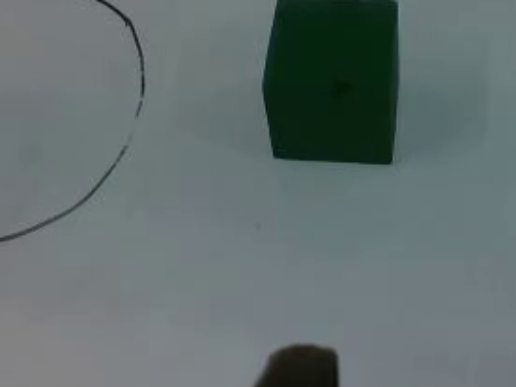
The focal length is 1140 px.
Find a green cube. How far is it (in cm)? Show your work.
Position in the image: (333, 47)
Endpoints: (264, 77), (397, 82)
Size in the image = √((397 − 264)² + (82 − 77)²) = 133 px
Physical size ≈ 5.0 cm
Distance from the camera = focal length × physical size / size in the image = 1140 × 5.0 / 133 = 42.9 cm
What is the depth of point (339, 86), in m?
0.42
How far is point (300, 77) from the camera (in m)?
0.43
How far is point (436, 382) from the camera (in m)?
0.40
